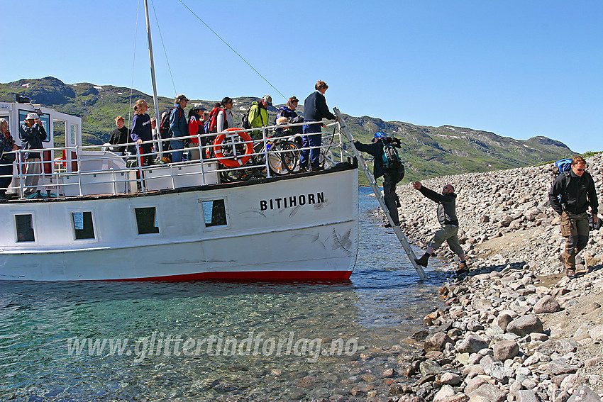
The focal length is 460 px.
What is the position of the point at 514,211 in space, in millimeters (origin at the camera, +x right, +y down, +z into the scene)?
(7580, 378, 16484)

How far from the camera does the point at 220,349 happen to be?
761 cm

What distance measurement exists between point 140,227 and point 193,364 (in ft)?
19.6

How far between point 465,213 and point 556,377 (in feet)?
53.6

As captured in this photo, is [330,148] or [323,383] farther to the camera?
[330,148]

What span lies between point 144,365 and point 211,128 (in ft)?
22.5

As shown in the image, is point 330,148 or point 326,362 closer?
point 326,362

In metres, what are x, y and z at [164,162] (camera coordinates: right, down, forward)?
(-3.72, -1.06, 12.62)

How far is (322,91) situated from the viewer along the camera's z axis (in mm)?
11617

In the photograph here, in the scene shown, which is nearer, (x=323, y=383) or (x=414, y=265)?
(x=323, y=383)

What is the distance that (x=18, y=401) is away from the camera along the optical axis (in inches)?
244

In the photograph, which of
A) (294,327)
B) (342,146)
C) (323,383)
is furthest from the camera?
(342,146)

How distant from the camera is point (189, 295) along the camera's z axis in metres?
11.0

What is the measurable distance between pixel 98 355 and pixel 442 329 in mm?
5762

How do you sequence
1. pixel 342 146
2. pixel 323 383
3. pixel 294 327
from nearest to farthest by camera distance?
pixel 323 383, pixel 294 327, pixel 342 146

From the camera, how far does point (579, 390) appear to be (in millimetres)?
4539

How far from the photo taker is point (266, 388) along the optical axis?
6246 mm

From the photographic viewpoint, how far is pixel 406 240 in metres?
11.8

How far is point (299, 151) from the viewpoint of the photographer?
470 inches

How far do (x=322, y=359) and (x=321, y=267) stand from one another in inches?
195

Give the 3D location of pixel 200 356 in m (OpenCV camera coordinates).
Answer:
(-1.61, 2.48, 7.40)

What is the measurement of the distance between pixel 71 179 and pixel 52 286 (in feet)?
10.7

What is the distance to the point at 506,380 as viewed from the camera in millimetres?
5457
